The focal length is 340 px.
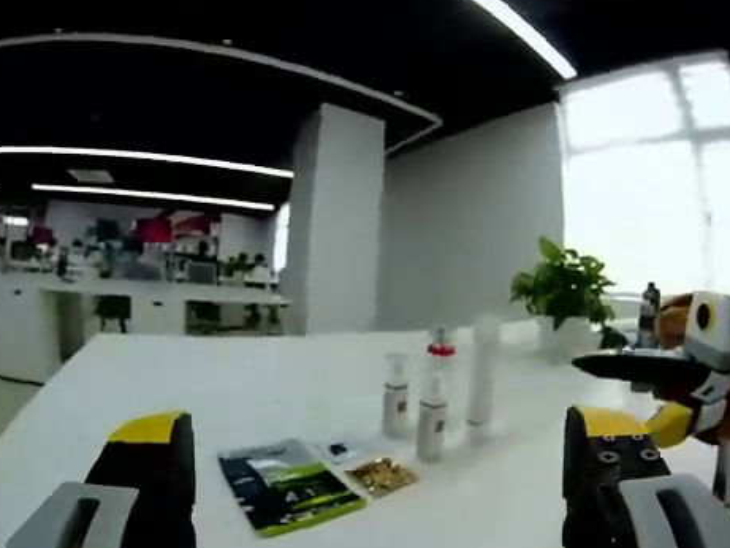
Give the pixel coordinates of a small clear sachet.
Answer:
[380,475]

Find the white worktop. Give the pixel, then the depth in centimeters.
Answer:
(167, 385), 54.4 centimeters

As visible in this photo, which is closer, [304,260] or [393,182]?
[304,260]

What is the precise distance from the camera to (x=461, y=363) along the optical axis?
0.904 metres

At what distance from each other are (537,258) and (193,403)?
260.8 centimetres

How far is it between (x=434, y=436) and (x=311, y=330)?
8.540 feet

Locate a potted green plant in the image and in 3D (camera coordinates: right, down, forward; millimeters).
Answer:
(566, 287), at (615, 46, 898)

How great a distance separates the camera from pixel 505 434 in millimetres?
445

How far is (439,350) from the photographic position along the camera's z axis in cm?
49.5

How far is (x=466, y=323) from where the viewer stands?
3.082 meters

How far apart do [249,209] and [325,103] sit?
2703mm

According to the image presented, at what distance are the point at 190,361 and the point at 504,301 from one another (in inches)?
101.98

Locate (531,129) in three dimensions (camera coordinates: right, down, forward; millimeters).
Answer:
(1454, -1259, 2482)

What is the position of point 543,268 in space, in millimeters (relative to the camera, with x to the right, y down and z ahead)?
(584, -14, 988)

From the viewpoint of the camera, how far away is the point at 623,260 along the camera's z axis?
1825 millimetres

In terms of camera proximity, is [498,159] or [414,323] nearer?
[498,159]

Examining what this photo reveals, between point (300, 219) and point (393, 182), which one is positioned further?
point (393, 182)

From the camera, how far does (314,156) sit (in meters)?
2.965

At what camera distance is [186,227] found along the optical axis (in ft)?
15.049

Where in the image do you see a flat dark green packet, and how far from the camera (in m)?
(288,485), 0.313 m

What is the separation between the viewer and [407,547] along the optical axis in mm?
223
